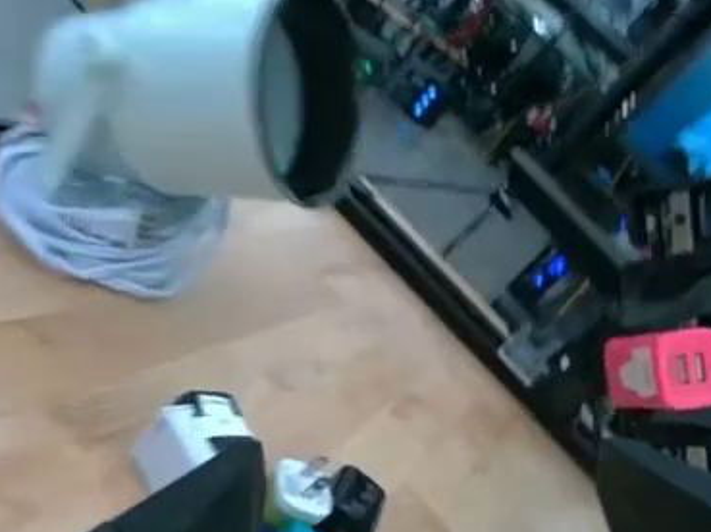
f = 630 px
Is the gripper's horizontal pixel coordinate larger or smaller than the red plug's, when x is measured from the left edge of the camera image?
Smaller

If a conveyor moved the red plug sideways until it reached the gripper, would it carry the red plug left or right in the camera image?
Left

